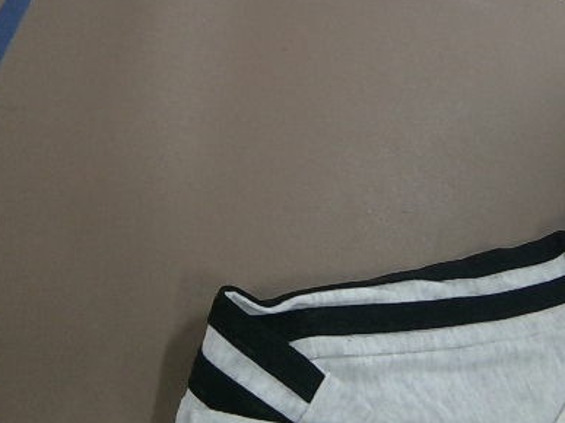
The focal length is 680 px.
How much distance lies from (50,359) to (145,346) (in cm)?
3.2

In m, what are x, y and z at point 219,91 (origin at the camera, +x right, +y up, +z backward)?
(-0.029, 0.055, -0.309)

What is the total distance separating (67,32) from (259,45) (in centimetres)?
8.9

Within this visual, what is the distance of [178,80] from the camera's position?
0.305 m

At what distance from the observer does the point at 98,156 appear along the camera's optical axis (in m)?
0.275

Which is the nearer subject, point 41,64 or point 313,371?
point 313,371

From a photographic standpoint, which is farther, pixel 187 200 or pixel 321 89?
pixel 321 89

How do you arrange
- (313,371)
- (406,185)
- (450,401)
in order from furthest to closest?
(406,185) → (450,401) → (313,371)

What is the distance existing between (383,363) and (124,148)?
5.38 inches

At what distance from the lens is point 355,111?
32.7 centimetres

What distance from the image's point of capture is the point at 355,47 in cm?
34.7

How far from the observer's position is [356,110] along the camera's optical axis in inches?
12.91

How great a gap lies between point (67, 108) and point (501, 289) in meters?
0.204

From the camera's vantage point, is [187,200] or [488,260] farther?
[488,260]

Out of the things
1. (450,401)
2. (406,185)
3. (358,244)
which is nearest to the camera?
(450,401)

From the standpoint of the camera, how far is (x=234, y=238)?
277 millimetres

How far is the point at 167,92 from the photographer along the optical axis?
11.81 inches

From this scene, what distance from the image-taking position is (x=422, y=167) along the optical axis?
323mm

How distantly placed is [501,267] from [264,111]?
0.129 meters

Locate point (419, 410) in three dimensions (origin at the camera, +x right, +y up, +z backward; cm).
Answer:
(5.4, -7.8, -26.8)

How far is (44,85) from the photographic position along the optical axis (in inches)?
11.15

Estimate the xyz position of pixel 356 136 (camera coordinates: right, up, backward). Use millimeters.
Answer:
(35, 36, -320)

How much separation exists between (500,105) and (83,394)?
252 millimetres
